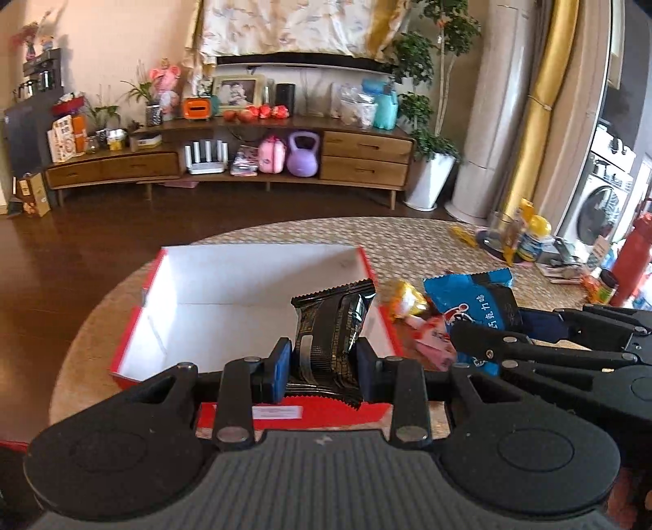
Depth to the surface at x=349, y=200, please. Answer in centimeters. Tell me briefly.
The surface at x=349, y=200 is at a depth of 187.3 cm.
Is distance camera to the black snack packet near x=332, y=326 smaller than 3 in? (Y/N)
N
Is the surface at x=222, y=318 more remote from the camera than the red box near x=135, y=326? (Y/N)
Y
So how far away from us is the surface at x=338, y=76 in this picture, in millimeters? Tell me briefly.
Measured from the camera, the surface at x=338, y=76 is 1638 mm away.
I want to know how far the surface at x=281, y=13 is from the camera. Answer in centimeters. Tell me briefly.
In this image, the depth of the surface at x=281, y=13 is roughly 124.0 cm.
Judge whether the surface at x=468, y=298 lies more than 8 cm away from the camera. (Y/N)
Y
